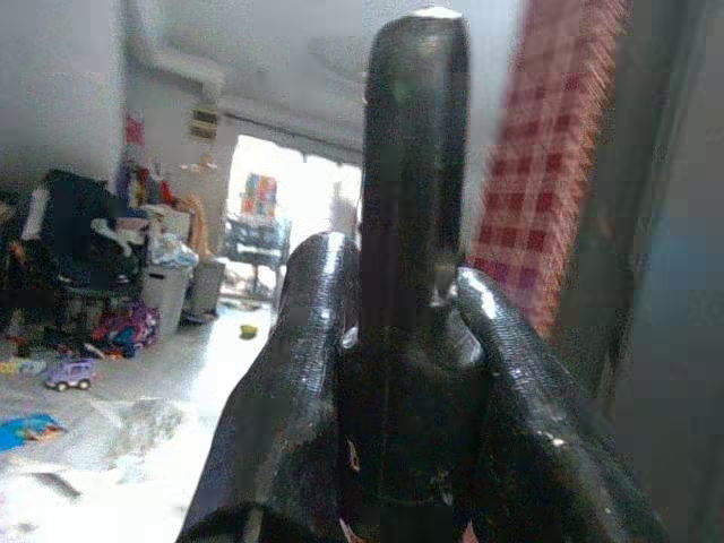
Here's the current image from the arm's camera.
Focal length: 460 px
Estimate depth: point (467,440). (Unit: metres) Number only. 0.062
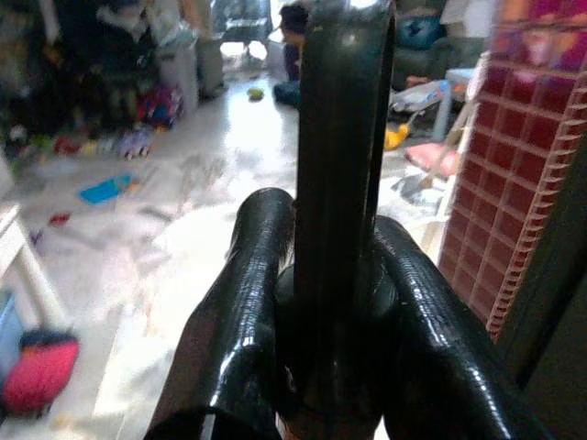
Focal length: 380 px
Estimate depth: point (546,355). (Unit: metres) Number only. 0.674
